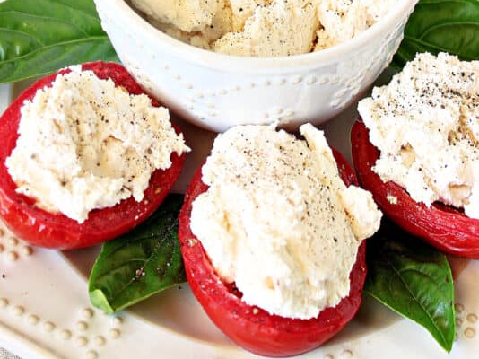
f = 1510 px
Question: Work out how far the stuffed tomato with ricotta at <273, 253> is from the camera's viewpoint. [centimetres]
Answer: 41.5 cm.

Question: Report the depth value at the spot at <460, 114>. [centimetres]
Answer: 45.7 cm.

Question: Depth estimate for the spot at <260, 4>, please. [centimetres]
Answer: 46.9 cm.

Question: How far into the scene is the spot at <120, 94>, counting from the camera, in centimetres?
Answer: 46.1 cm.

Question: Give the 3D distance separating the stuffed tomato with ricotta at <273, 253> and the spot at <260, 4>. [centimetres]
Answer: 8.6 cm.

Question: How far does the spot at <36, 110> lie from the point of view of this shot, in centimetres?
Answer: 44.9 cm.

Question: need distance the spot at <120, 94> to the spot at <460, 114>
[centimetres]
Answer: 10.3 cm.

